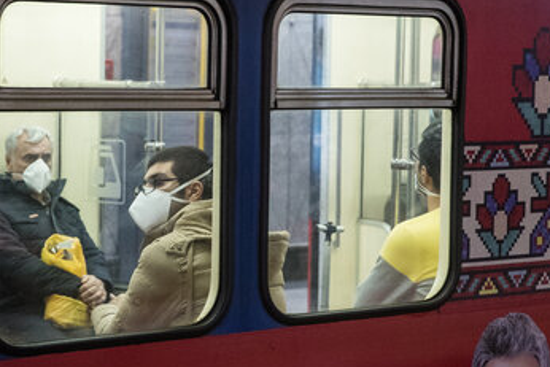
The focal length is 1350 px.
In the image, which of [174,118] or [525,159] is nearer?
[174,118]

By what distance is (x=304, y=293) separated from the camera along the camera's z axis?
4263mm

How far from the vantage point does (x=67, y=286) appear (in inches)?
150

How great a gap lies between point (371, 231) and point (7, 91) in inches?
55.9

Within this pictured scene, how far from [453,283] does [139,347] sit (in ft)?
3.97

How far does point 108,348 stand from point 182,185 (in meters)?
0.54

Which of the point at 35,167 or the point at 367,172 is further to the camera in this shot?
the point at 367,172

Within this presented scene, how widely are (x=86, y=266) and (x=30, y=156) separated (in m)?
0.38

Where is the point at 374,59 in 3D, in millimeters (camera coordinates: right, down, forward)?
(315, -393, 4288)

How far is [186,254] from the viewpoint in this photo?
4.04 m

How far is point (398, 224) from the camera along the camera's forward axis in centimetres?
451

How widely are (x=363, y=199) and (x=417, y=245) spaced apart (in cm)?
25

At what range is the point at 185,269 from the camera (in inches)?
159

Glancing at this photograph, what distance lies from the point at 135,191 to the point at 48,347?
1.77 ft

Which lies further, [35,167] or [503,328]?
[503,328]

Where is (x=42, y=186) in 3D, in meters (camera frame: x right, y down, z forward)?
(-0.65, 0.01, 3.73)

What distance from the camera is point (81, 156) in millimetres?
3770

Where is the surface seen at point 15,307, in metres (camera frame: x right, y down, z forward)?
(-0.71, 0.34, 3.69)

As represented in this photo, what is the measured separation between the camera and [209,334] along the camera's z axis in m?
3.99

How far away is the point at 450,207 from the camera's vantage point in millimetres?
4528

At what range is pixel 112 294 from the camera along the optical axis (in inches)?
154
